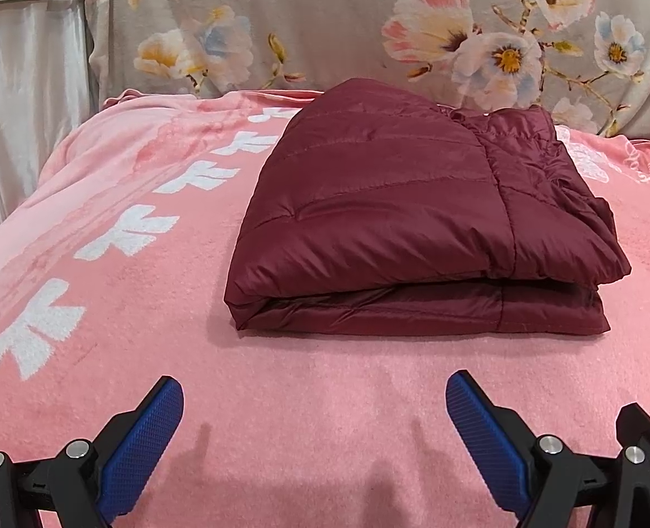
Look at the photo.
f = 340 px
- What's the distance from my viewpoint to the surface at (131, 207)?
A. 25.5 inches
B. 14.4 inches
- B
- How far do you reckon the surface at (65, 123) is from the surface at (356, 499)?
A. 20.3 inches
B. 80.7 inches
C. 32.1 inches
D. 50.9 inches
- C
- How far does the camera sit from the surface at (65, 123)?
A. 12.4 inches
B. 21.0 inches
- B
